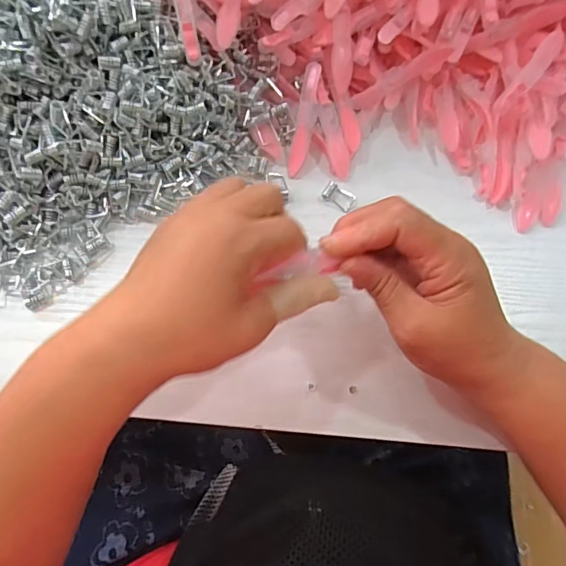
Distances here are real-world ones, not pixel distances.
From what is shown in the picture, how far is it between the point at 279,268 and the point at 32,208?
183 millimetres

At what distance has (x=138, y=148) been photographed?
327 mm

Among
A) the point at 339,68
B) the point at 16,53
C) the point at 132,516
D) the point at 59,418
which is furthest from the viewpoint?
the point at 132,516

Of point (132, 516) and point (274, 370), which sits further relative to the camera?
point (132, 516)

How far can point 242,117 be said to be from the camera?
0.347 metres

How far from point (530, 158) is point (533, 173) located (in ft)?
0.055

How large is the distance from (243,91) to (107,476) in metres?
0.362

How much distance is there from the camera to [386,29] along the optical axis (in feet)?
1.073

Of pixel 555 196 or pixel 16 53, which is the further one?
pixel 555 196

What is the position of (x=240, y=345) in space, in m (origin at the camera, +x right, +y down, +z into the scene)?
(-0.021, 0.031, 0.228)

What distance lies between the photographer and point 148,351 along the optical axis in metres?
0.211

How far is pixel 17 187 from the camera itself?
313 mm

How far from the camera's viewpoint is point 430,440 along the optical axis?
29.3 cm

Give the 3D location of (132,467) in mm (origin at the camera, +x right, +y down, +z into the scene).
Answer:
(-137, 169, 425)

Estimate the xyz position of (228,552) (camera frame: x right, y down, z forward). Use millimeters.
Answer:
(-36, 177, 305)

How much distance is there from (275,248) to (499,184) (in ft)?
0.675

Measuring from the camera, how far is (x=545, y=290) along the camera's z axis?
325 mm

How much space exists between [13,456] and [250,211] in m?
0.152

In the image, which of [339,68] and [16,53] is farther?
[339,68]

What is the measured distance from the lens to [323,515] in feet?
0.974

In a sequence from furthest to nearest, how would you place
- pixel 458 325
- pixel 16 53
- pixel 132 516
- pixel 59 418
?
pixel 132 516 > pixel 16 53 > pixel 458 325 > pixel 59 418

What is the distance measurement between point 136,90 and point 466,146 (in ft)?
0.811

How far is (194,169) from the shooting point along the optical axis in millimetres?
336
